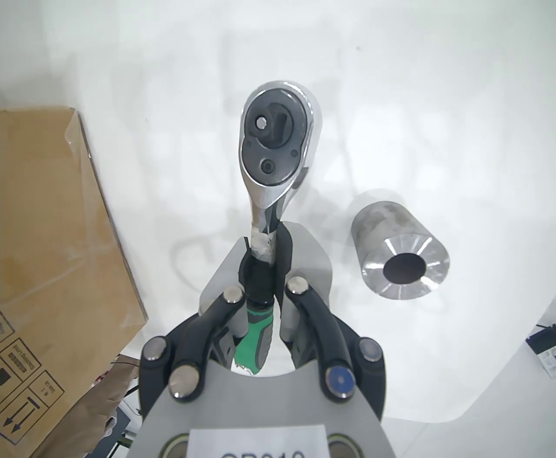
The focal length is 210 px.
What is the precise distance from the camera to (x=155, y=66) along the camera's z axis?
127 millimetres

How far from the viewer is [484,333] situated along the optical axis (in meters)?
0.156

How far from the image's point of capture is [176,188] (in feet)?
0.538

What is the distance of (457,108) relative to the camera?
0.102 meters

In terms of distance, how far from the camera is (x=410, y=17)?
0.090 m

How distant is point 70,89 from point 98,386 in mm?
1148

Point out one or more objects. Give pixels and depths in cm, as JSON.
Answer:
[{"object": "green-handled ratchet wrench", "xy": [276, 143], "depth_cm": 8.5}, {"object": "bored steel cylinder", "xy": [398, 253], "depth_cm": 9.5}]

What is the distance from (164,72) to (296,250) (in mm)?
140

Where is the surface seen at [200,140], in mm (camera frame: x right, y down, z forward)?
(-51, -60, 142)

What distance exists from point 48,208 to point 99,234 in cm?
4.7

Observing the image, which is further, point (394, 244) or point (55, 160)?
point (55, 160)

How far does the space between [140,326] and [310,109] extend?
28.4cm

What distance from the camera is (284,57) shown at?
11.1cm

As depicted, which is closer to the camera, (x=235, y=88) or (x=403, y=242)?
(x=403, y=242)

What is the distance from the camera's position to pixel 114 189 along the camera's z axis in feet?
0.587

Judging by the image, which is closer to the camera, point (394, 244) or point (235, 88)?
point (394, 244)

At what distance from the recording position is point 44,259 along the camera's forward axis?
5.58 inches

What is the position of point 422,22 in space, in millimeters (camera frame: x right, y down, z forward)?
(73, -101, 90)
